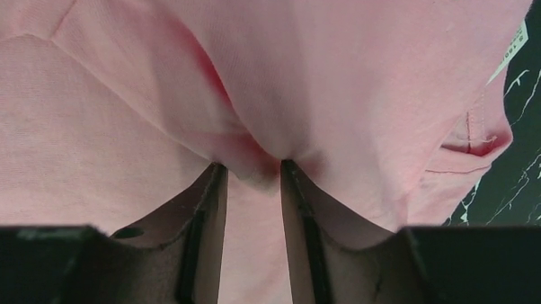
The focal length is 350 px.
Operator: As the wrist camera sees it, which direction, right or left, takes the gripper away from contact with the white label seen at 519,39?
Robot: left
Operator: Suppose the picture is rotated 270 degrees counterclockwise. Is the pink cloth seen at 152,40 then in the bottom or top half?
Robot: top
Operator: If this photo were cropped to just its left half, would most of the pink cloth seen at 152,40 survive the crop?
Robot: yes
